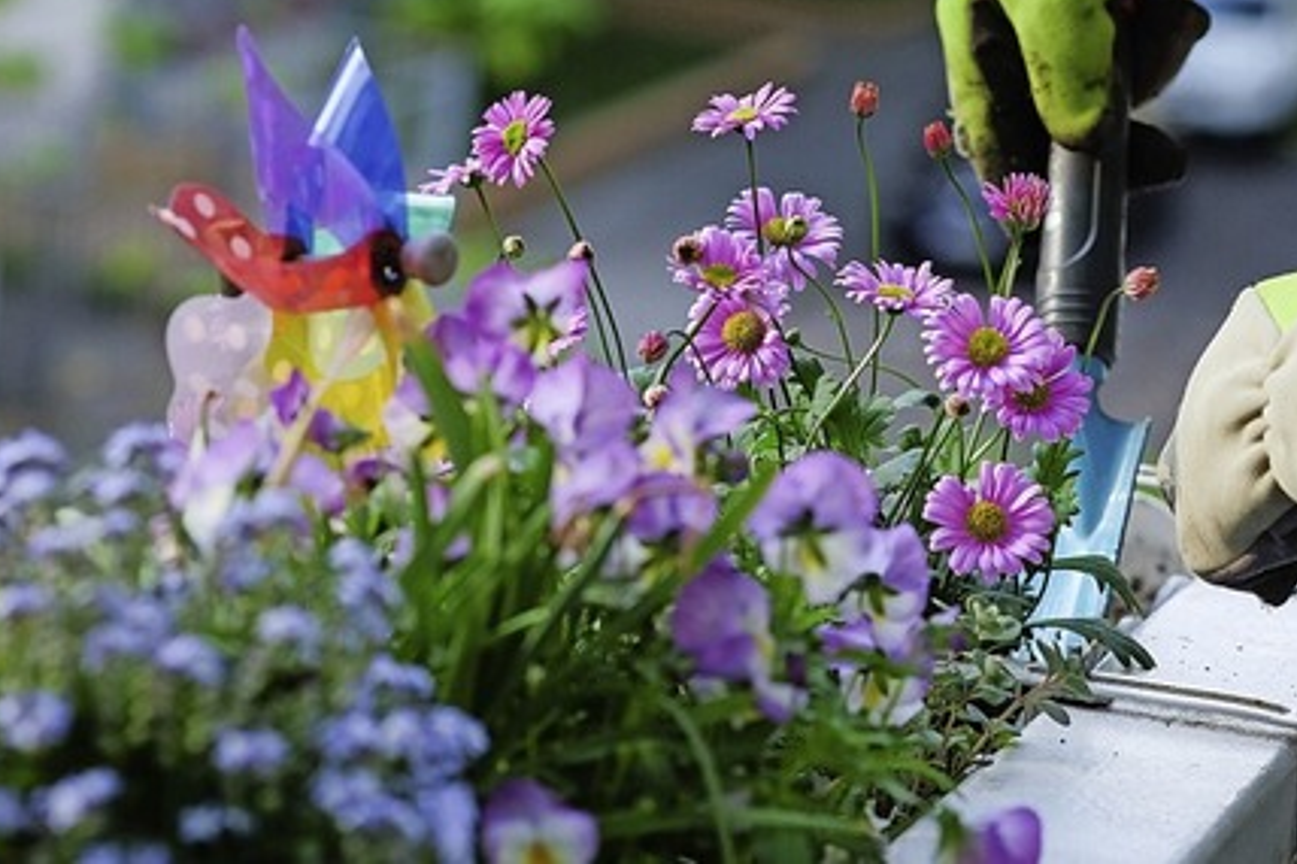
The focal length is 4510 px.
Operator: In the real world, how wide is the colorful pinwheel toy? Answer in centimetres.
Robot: 13
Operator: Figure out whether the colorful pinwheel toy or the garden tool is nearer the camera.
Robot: colorful pinwheel toy
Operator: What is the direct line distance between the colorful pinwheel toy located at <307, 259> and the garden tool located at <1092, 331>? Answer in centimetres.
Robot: 46
